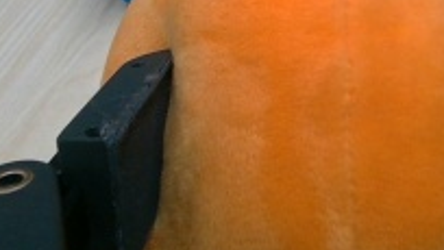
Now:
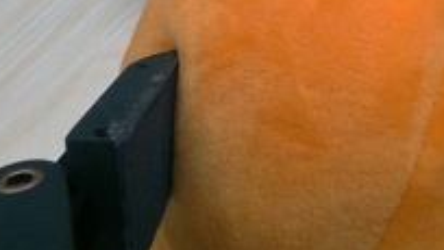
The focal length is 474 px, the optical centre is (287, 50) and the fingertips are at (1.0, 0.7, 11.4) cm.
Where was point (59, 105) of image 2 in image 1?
[26, 140]
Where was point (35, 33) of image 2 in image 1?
out of view
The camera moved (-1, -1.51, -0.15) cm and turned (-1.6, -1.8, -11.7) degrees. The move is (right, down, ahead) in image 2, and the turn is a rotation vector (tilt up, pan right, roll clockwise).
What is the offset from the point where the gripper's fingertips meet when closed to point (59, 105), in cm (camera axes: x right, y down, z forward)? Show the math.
Same point in image 1: (26, 140)
Lens distortion: small
Corrected for the turn = (26, 140) rotated by (1.6, 1.8, 11.7) degrees = (35, 73)
Parallax in y = 73 - 105 = -32 px
Pixels from centre = 73 - 50 = 23 px
Depth = (focal length × move down - pixels from centre × move ahead) / parallax = (474 × (-1.51) - 23 × (-0.15)) / (-32) = (-715.74 - (-3.45)) / (-32) = -712.29 / (-32) = 22.3 cm
Right of the camera = (x - centre x) × depth / focal length = (59 - 287) × 22.3 / 474 = -10.7 cm
Down from the camera = (y - centre y) × depth / focal length = (105 - 50) × 22.3 / 474 = 2.6 cm
Offset = (right, down, depth) - fingertips = (-10.7, 2.6, 22.3) - (1.0, 0.7, 11.4) = (-11.7, 1.9, 10.9) cm
Would the fingertips close on that exact spot? no
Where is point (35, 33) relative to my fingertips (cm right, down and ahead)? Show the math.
Same point in image 1: out of view, so can't triangulate
Depth ≈ 24.4 cm
Right of the camera = (x - centre x) × depth / focal length = (35 - 287) × 24.4 / 474 = -13.0 cm
Down from the camera = (y - centre y) × depth / focal length = (33 - 50) × 24.4 / 474 = -0.9 cm
Offset = (right, down, depth) - fingertips = (-13.0, -0.9, 24.4) - (1.0, 0.7, 11.4) = (-14.0, -1.6, 13.0) cm
Would the fingertips close on that exact spot? no
